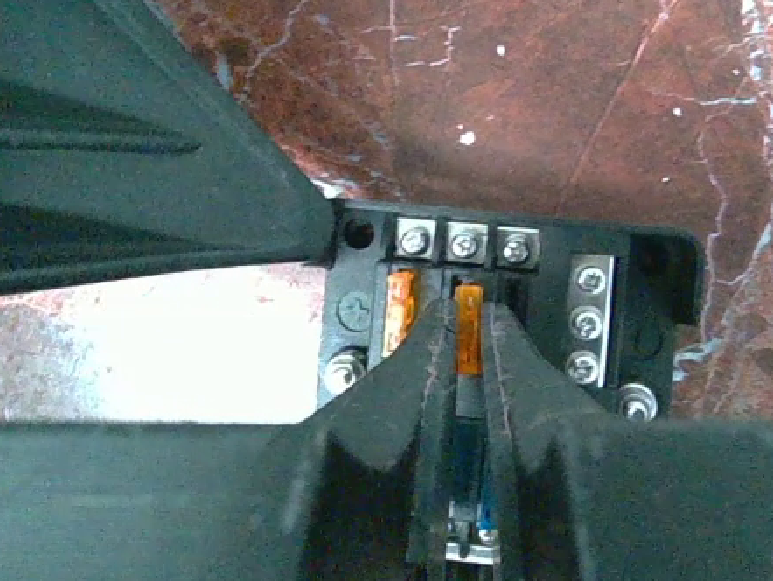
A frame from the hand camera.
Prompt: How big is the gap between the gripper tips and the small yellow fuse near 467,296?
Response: 0.006 metres

